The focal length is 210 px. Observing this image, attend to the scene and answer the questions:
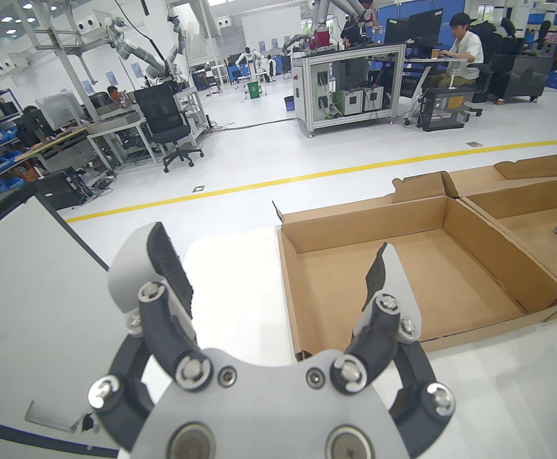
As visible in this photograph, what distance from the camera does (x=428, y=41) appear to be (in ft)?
7.112

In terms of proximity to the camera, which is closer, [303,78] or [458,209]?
[458,209]

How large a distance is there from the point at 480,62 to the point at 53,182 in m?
5.539

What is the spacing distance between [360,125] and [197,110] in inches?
113.06

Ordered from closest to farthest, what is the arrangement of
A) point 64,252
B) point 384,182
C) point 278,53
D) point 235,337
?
point 235,337 < point 64,252 < point 384,182 < point 278,53

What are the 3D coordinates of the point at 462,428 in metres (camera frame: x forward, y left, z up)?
(0.181, -0.194, -0.199)

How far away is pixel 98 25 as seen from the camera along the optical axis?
110.12 inches

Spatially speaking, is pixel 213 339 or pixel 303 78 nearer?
pixel 213 339

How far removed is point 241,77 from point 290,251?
7.181m

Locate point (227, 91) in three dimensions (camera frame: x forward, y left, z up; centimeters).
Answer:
(585.5, 125.9, 406.8)

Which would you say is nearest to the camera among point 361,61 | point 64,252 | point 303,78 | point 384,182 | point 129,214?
point 64,252

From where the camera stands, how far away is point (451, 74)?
2.308 meters

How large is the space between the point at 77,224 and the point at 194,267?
8.994ft

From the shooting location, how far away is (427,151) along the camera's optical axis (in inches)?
82.82

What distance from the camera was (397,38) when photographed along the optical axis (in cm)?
249.8

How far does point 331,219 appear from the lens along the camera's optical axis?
386mm

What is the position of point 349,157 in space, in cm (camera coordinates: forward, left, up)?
(227.7, -85.9, 83.3)

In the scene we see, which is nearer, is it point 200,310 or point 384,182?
point 200,310

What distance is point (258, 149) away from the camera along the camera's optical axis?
2.888 metres

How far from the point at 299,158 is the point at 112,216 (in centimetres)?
220.1

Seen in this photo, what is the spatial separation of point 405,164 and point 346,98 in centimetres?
136.3

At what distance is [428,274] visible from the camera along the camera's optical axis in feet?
1.053

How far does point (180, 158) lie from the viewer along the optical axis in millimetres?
3208
